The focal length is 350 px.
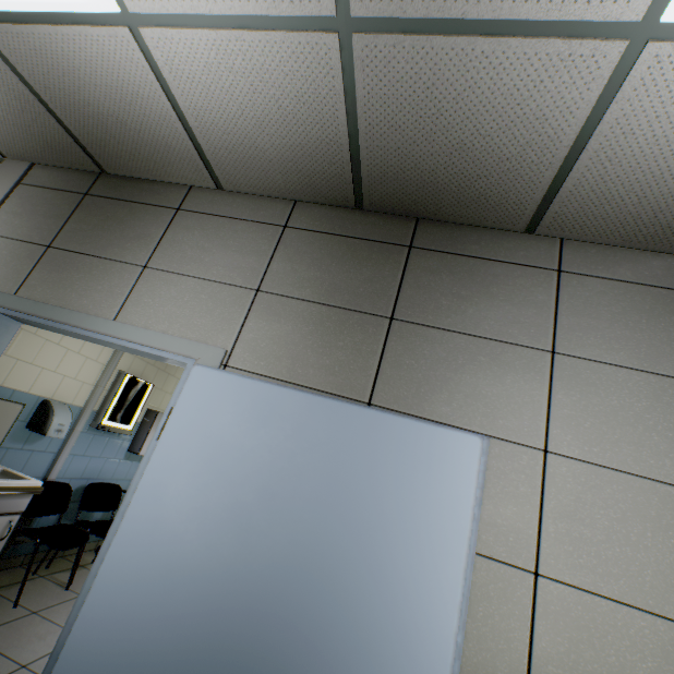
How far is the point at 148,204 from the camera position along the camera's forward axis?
249 centimetres

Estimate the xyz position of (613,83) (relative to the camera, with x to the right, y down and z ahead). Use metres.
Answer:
(1.01, -0.92, 1.27)

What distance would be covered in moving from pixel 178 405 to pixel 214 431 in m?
0.26

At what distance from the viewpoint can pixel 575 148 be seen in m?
1.51

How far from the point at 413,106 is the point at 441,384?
128cm

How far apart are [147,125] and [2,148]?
1.66 meters

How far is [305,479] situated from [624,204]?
1.96 m

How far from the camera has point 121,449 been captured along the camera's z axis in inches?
178

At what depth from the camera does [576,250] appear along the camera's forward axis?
195 centimetres

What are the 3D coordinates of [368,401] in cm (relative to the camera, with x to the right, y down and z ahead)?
(16, 33, 175)

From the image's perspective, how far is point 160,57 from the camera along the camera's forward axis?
1.66m

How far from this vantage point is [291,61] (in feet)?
4.94

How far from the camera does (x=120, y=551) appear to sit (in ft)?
4.99

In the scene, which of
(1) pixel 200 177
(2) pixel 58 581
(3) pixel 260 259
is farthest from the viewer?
(2) pixel 58 581

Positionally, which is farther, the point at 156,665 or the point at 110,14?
the point at 110,14

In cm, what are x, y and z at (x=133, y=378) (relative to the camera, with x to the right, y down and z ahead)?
(-252, 52, 433)

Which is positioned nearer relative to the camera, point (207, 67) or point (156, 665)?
point (156, 665)

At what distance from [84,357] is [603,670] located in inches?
178

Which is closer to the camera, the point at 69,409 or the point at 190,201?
the point at 190,201

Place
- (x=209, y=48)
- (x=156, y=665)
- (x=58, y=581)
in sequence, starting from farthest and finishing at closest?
1. (x=58, y=581)
2. (x=209, y=48)
3. (x=156, y=665)

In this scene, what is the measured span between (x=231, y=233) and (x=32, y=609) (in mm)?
3568

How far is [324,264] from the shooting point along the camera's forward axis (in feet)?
6.92

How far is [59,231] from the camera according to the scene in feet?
8.17
